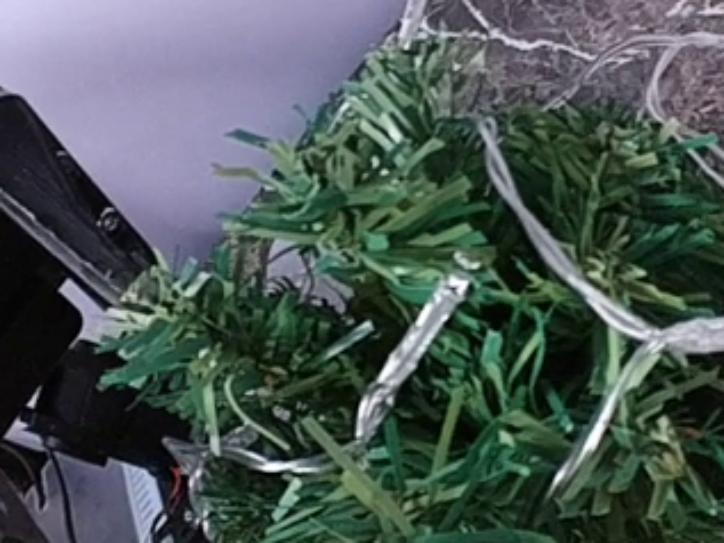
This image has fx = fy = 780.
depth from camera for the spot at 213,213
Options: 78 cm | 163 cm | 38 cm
78 cm
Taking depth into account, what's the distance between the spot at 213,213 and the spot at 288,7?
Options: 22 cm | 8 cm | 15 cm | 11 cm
22 cm
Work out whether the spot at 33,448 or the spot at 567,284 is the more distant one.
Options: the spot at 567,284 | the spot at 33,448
the spot at 33,448
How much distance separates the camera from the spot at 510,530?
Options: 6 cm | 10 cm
10 cm
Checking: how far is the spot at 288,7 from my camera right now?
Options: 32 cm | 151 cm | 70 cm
70 cm
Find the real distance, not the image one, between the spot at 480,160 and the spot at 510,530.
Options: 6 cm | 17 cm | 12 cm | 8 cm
6 cm
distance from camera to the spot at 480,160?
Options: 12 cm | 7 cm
12 cm
